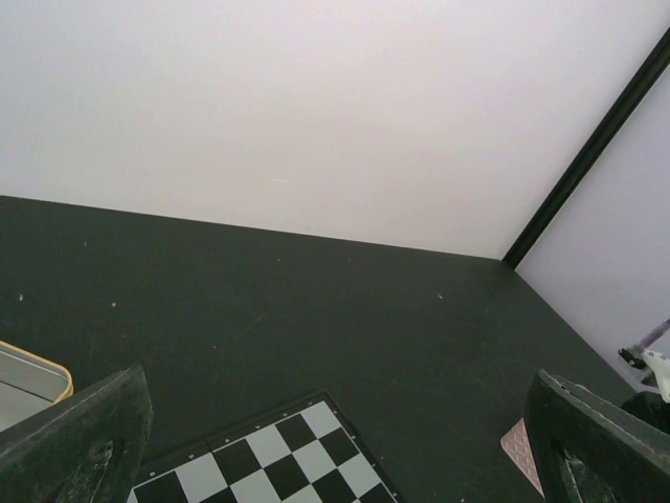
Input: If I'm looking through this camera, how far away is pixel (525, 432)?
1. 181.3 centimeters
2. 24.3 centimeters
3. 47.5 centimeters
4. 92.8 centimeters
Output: 3. 47.5 centimeters
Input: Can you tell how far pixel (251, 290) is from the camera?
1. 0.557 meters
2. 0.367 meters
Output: 1. 0.557 meters
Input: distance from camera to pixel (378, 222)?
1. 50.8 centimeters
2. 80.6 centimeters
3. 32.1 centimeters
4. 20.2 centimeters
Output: 2. 80.6 centimeters
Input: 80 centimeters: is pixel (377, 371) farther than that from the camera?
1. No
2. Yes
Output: 1. No
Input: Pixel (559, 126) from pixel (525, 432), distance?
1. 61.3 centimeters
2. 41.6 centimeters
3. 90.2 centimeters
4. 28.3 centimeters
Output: 1. 61.3 centimeters
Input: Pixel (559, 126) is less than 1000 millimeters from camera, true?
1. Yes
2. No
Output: 1. Yes
